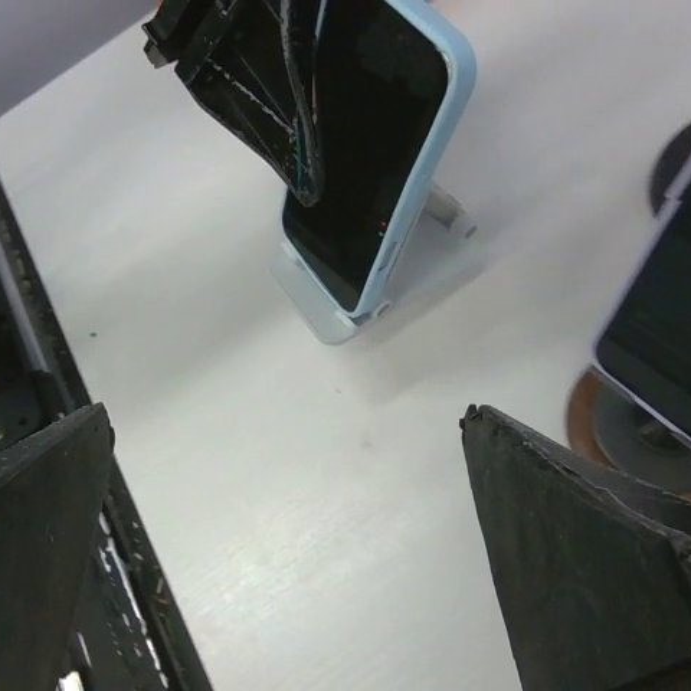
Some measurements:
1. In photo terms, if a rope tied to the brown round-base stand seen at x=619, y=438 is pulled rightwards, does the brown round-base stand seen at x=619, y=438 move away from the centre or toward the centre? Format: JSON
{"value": "away from the centre"}
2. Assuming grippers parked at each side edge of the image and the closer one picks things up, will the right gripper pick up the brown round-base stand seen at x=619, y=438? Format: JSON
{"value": "yes"}
